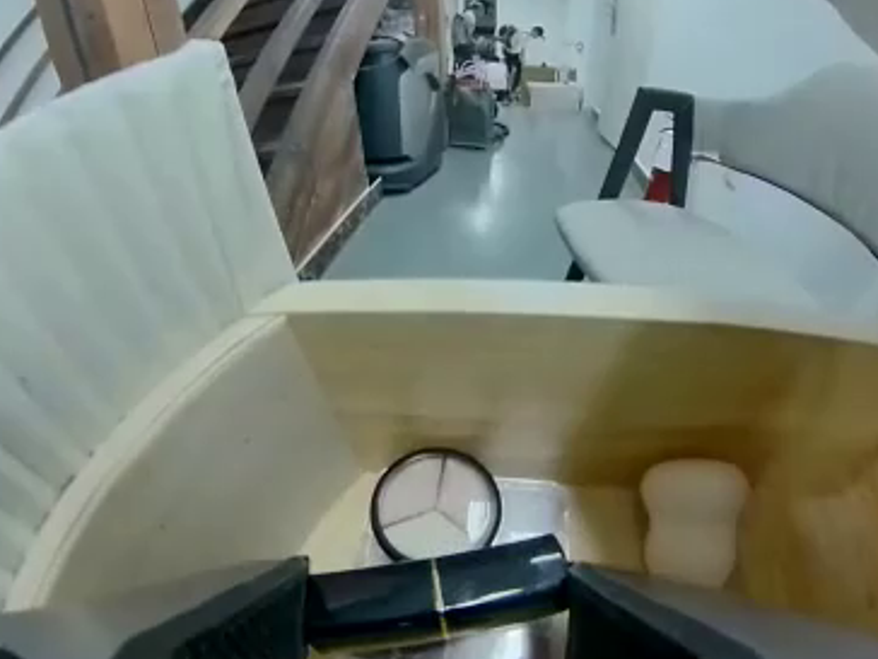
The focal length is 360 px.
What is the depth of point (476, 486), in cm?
12.9
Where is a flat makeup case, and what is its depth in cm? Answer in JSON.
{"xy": [505, 657], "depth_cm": 11.3}
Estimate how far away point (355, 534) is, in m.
0.14
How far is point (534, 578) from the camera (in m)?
0.09
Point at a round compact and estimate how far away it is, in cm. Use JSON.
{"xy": [432, 505], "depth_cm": 12.7}
